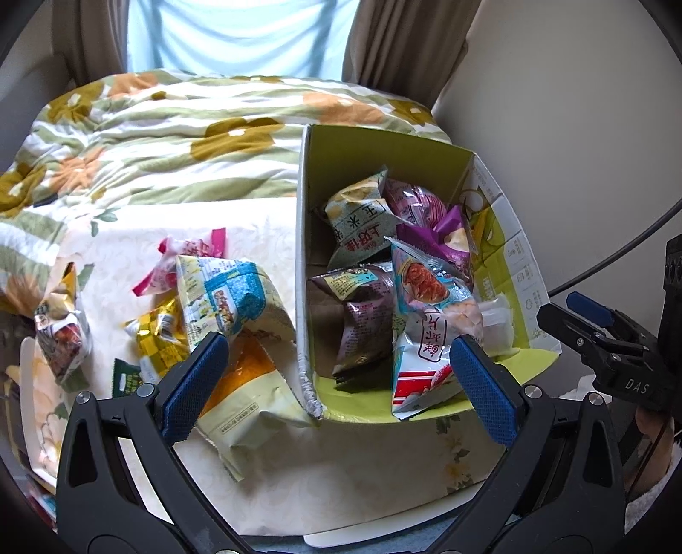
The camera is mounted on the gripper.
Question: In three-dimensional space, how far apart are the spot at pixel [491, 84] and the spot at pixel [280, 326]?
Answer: Roughly 114.8 cm

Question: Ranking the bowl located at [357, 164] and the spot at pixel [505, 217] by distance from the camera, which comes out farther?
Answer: No bowl in this image

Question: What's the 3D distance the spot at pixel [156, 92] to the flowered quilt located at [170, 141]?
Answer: Roughly 34.9 cm

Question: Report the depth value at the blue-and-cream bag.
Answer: Roughly 20.1 cm

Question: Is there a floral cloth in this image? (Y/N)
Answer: Y

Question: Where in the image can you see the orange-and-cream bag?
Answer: [247, 396]

